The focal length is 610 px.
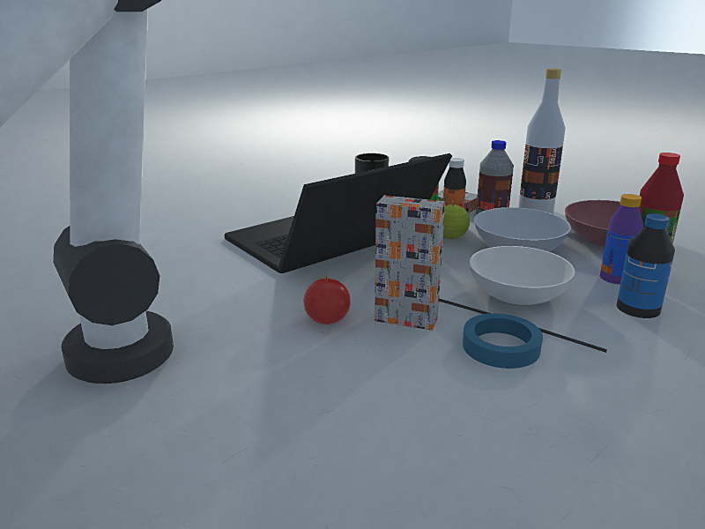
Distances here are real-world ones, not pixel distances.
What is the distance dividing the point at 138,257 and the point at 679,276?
87.1 cm

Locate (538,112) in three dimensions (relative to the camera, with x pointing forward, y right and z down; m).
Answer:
(1.253, 0.381, -0.312)

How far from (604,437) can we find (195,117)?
205.2 centimetres

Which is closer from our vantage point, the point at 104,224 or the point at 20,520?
the point at 20,520

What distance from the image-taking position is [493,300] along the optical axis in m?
0.963

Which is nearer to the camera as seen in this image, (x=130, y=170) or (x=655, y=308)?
(x=130, y=170)

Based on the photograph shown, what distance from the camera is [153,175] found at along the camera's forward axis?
5.301ft

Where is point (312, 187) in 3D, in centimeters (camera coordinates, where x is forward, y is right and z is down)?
(92.0, -6.0, -11.6)

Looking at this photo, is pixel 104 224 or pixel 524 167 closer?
pixel 104 224

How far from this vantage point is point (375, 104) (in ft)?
8.608

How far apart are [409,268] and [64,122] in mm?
1900

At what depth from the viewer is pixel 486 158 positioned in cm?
128.0

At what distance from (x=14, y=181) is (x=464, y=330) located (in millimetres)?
1300

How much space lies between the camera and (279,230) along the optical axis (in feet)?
3.976

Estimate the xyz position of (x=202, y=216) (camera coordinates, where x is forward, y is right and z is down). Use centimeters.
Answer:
(132.4, -32.6, -10.4)

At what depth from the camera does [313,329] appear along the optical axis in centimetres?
88.2

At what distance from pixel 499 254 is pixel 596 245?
0.849ft

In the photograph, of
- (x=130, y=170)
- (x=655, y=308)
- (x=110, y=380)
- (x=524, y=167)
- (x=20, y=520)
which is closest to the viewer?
(x=20, y=520)

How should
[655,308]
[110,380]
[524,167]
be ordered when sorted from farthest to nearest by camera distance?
[524,167] > [655,308] > [110,380]

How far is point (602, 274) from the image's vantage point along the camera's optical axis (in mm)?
1031

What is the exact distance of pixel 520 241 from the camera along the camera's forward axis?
1.050 metres

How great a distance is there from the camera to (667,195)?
0.969 m

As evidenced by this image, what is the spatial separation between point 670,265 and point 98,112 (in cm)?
78.5
